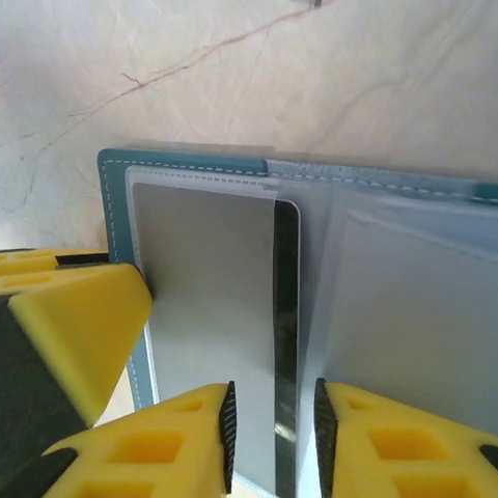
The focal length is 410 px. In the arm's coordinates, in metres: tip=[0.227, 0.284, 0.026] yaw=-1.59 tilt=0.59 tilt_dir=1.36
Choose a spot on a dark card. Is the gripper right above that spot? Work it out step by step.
Dark card: pixel (285, 342)
Going straight down, the gripper lands at: (308, 367)
Offset right in the image ≈ -0.007 m
Offset up in the image ≈ 0.005 m
Image right, in the arm's axes = (cos(yaw), sin(yaw)) = (cos(-1.59), sin(-1.59)) = (-0.019, -1.000)
Image up, in the arm's axes = (-sin(yaw), cos(yaw)) = (1.000, -0.019)
Move = offset right × image right + offset up × image up = -0.007 × (-0.019, -1.000) + 0.005 × (1.000, -0.019) = (0.005, 0.007) m
New position = tip + move = (0.227, 0.284) + (0.005, 0.007) = (0.232, 0.291) m
Length of the move = √(0.005² + 0.007²) = 0.009 m
Lined up (within 0.02 m)? 0.009 < 0.02, so yes
